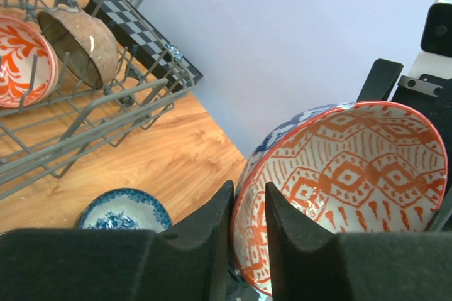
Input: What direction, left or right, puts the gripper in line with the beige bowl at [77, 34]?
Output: left
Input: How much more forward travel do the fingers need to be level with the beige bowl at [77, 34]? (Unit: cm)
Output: approx. 28.7 cm
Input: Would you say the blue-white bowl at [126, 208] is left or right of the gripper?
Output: left
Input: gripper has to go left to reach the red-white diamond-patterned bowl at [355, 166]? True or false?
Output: false
